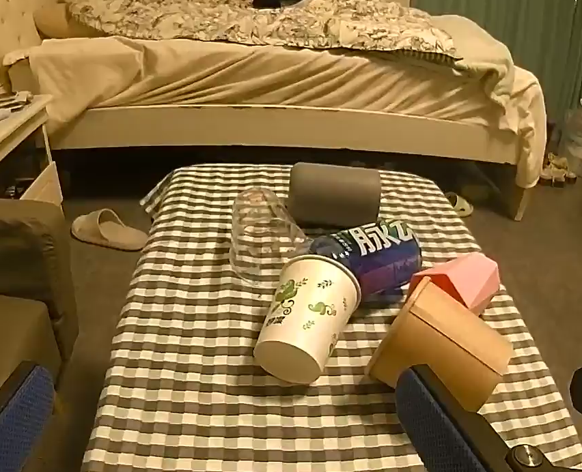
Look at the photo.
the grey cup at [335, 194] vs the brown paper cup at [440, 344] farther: grey cup
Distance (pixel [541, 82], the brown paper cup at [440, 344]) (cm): 352.5
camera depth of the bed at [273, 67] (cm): 123.9
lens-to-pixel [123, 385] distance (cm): 28.9
